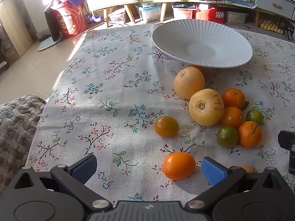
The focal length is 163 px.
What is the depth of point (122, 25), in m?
1.126
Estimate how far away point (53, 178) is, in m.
0.080
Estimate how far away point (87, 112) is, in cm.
24.7
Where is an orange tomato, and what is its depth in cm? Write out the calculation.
Pixel: (179, 165)
Opposite edges: (178, 151), (180, 179)
Apparent span = sqrt((180 - 178)^2 + (179 - 151)^2) = 28 px
Real span: about 3.2 cm
Distance = focal length * real span / apparent span = 163 * 3.2 / 28 = 18.6 cm
